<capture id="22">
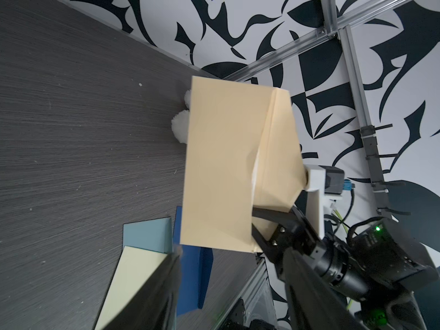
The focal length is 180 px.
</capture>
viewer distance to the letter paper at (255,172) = 9.3 inches
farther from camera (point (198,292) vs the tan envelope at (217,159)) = Point (198,292)
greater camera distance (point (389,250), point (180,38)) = Point (180,38)
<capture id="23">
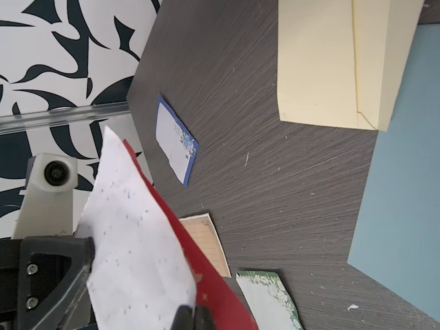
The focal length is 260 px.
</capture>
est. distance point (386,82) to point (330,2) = 3.4 inches
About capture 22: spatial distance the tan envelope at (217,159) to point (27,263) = 11.2 inches
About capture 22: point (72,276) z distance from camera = 11.7 inches
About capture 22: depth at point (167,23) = 18.4 inches
